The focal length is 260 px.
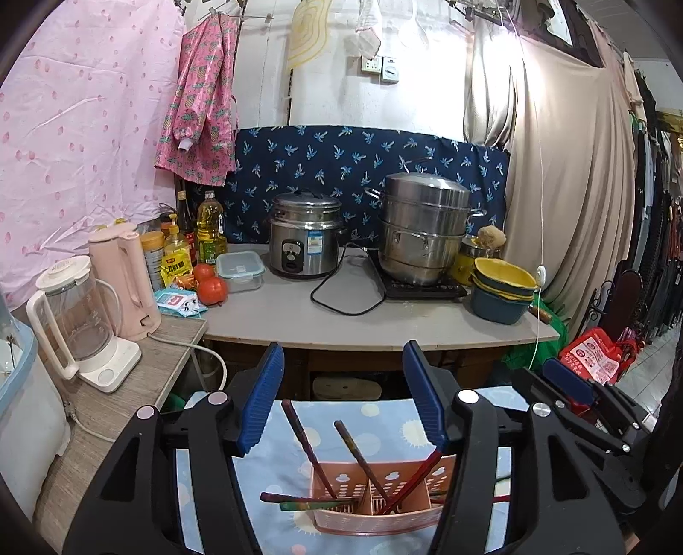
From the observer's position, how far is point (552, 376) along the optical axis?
0.498 feet

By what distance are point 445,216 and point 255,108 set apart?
0.914 m

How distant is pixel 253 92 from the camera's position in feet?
2.959

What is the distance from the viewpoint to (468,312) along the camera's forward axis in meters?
0.757

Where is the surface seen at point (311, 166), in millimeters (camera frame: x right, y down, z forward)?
(-119, -437, 972)

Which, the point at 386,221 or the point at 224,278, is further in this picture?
the point at 386,221

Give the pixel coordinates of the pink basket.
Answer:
(375,510)

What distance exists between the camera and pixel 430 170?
3.238 ft

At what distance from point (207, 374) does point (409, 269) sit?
724 mm

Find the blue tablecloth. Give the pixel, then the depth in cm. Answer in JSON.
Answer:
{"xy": [384, 420], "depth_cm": 43.1}

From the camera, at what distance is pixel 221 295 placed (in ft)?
2.224

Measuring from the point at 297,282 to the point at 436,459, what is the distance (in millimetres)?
700

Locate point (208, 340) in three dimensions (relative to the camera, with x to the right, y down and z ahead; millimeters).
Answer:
(-401, 189, 700)

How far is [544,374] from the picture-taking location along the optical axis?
16.0 cm

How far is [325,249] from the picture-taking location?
849 millimetres

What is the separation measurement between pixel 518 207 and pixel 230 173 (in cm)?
120.5

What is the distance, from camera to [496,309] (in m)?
0.683

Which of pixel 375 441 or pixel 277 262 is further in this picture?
pixel 277 262

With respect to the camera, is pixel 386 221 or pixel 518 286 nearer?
pixel 518 286
